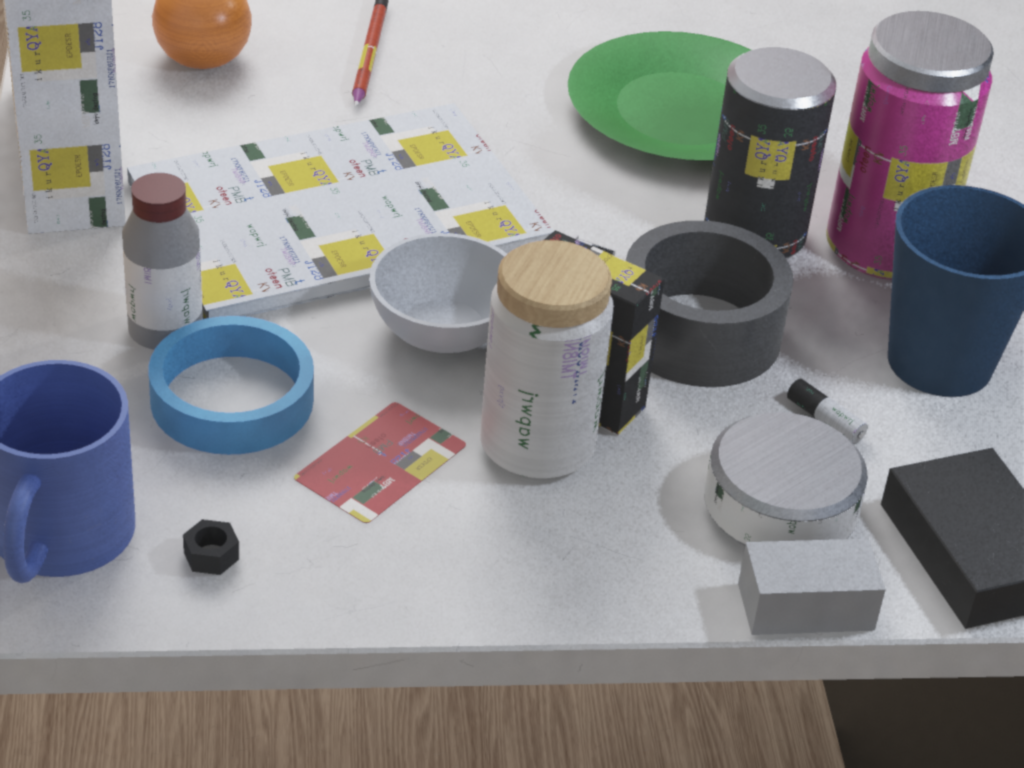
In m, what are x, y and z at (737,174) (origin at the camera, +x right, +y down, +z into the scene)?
(0.137, -0.128, 1.277)

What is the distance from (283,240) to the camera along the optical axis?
4.202 ft

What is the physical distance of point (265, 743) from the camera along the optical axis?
7.092 feet

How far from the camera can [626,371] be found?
3.776 feet

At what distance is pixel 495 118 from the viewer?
1.42m

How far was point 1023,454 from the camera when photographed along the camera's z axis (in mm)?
1194

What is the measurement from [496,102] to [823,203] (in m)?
0.24

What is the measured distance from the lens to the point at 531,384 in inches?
43.34

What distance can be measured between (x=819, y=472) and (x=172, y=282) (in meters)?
0.38

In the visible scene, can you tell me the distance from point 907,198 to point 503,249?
0.25 metres

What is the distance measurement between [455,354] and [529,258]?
0.14 m

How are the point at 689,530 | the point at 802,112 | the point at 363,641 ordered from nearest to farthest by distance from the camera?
the point at 363,641 → the point at 689,530 → the point at 802,112

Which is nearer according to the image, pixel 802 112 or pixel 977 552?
pixel 977 552

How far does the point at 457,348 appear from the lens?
3.951ft

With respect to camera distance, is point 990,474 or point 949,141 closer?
point 990,474

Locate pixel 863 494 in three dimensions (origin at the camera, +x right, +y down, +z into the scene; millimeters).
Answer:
(187, 59, 1117)

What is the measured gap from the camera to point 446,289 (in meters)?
1.26
